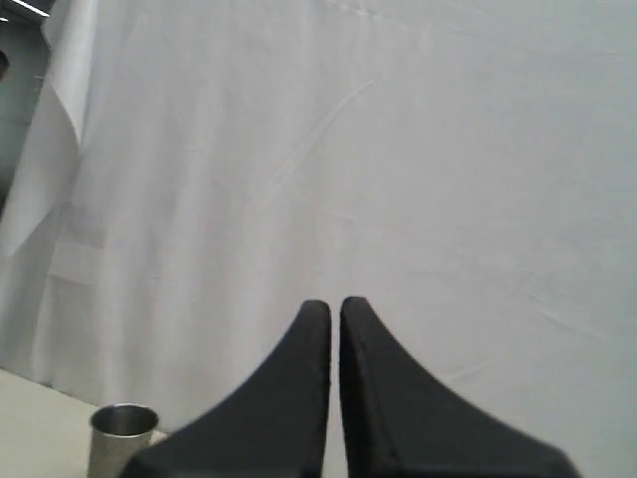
Need to know if the spot at column 531, row 210 is further from the camera than the spot at column 399, row 411. (yes/no)
Yes.
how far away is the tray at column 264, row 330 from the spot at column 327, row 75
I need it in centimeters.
Not in frame.
Is a white curtain visible? (yes/no)
Yes.
